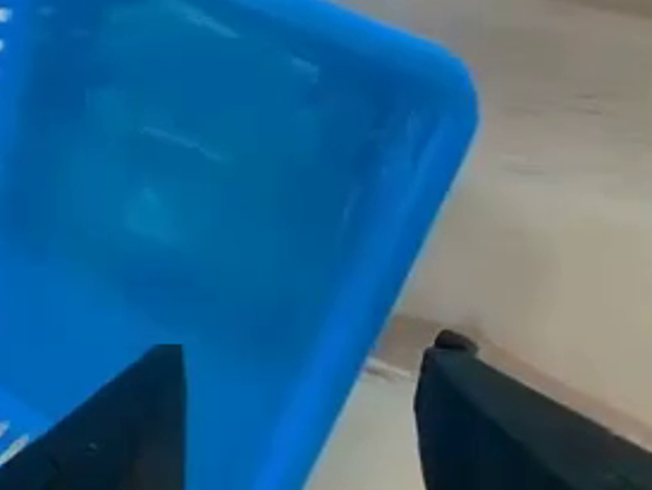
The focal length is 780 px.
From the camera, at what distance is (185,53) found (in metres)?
0.16

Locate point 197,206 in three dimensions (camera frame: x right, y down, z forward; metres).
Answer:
(-0.030, -0.009, 0.175)

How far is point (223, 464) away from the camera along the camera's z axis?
19.5 cm

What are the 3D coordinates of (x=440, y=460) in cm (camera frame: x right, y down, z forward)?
(1.4, 2.6, 9.7)

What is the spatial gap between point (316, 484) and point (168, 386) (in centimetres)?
11.6

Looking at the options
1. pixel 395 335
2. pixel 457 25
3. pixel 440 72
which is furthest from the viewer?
pixel 395 335

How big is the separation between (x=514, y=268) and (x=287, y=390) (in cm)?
5.9

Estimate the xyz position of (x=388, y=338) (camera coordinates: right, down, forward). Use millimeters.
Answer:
(13, 21, 176)

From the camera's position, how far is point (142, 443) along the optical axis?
0.07 metres

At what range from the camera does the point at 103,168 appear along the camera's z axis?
17.8cm

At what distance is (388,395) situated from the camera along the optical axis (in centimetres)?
18.1

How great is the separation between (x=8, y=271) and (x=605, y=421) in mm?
146

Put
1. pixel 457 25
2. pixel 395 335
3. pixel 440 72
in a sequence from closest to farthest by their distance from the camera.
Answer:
1. pixel 440 72
2. pixel 457 25
3. pixel 395 335

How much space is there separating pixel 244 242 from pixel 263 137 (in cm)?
2.5

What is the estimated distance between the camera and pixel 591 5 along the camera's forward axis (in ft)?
0.48

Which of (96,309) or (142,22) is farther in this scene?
(96,309)

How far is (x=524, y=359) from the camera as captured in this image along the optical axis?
0.17 metres

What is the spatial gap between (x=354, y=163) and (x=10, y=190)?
3.45 inches

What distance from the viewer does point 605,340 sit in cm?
16.4

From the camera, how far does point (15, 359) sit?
20.2cm

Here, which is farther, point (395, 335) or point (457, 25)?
point (395, 335)

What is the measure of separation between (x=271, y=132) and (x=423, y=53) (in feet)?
0.23
